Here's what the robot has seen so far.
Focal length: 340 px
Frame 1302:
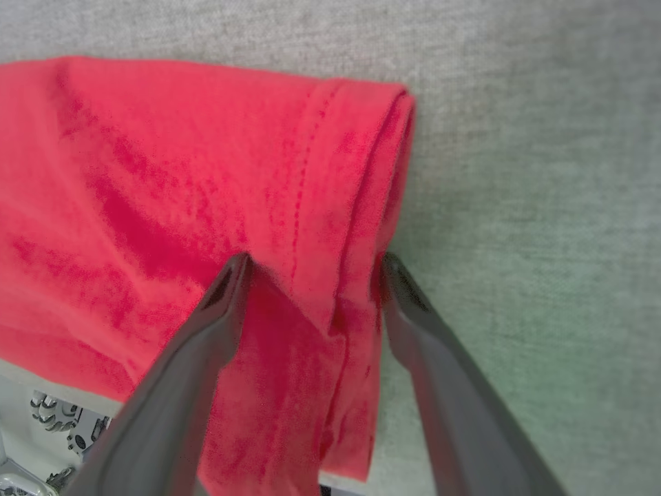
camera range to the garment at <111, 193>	10 centimetres.
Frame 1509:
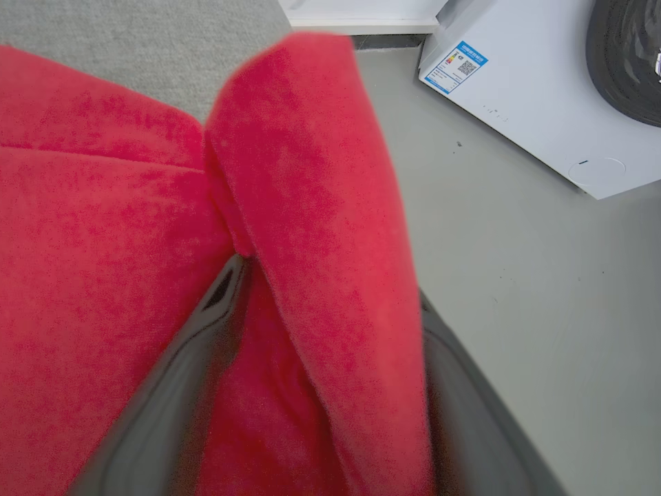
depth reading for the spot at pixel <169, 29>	14 centimetres.
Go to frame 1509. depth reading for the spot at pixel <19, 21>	11 centimetres.
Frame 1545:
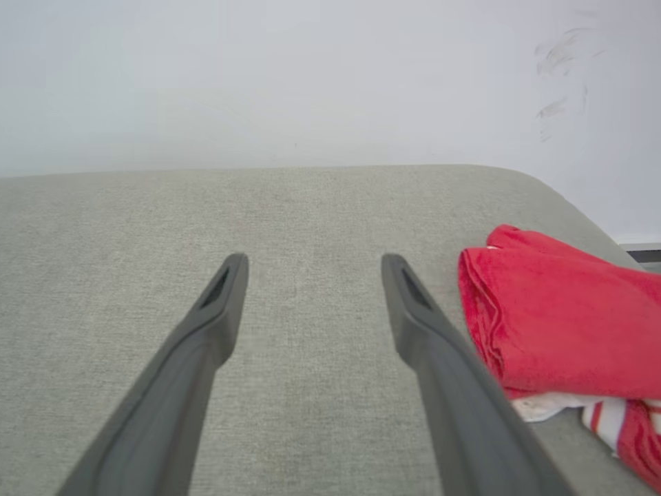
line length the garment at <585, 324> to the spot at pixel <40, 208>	50 centimetres.
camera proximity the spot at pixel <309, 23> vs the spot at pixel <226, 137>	The spot at pixel <309, 23>.
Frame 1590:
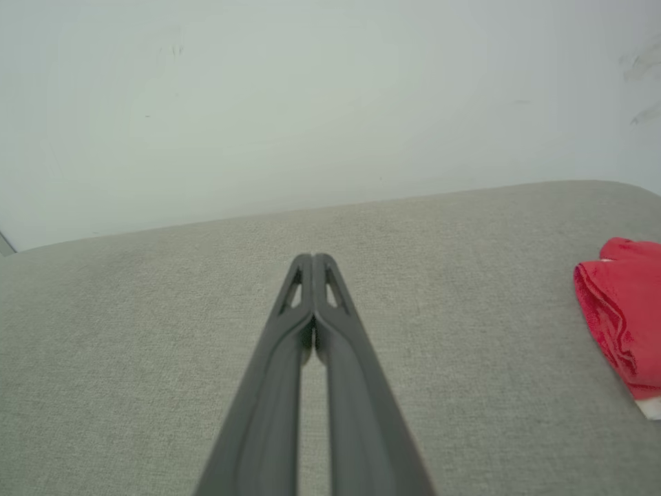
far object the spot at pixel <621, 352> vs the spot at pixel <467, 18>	The spot at pixel <467, 18>.
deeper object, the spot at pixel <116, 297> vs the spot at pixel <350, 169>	The spot at pixel <350, 169>.
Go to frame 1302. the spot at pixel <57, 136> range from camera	10 centimetres.
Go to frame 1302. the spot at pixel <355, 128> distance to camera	8 centimetres.
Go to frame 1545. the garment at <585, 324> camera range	22 centimetres.
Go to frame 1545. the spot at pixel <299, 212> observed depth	34 centimetres.
